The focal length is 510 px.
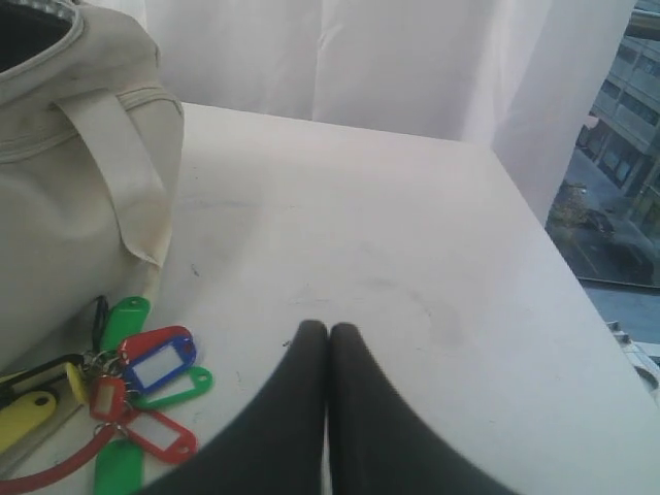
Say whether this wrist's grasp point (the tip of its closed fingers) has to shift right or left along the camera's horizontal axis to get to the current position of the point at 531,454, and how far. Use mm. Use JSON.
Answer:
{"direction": "right", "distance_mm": 123}

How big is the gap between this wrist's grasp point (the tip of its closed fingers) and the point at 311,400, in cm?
3.8

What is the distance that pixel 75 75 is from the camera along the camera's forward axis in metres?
0.343

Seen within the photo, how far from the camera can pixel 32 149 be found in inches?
12.85

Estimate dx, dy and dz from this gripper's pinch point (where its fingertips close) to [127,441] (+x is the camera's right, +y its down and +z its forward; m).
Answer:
(-0.109, 0.086, 0.159)

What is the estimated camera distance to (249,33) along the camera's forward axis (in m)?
0.752

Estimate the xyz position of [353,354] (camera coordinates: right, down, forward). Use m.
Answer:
(0.005, 0.025, 0.099)

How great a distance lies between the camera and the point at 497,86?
0.766m

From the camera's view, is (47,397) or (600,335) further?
(600,335)

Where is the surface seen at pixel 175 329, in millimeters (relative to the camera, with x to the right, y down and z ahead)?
(-101, 68, 335)

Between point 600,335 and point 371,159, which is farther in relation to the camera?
point 371,159

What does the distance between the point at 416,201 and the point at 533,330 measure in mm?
201

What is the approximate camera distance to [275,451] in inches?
2.66

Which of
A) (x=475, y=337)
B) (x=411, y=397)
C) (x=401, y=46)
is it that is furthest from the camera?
(x=401, y=46)

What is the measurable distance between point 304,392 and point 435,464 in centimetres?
2.6

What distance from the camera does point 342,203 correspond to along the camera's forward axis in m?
0.535

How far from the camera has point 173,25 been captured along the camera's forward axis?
74.7 centimetres

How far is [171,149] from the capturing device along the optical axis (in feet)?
1.255

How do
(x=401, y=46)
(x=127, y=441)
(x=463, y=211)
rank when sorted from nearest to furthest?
(x=127, y=441), (x=463, y=211), (x=401, y=46)

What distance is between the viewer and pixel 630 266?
196.3 cm

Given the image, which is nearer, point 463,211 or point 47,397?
point 47,397

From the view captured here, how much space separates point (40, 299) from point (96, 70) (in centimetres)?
16.2

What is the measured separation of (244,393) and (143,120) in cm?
20.2

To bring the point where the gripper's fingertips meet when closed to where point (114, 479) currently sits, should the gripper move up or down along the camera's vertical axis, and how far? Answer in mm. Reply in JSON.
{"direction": "down", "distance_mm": 97}

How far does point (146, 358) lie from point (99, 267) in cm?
6.6

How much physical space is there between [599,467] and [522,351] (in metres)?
0.094

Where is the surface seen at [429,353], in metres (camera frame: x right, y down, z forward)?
(0.073, 0.093, 0.371)
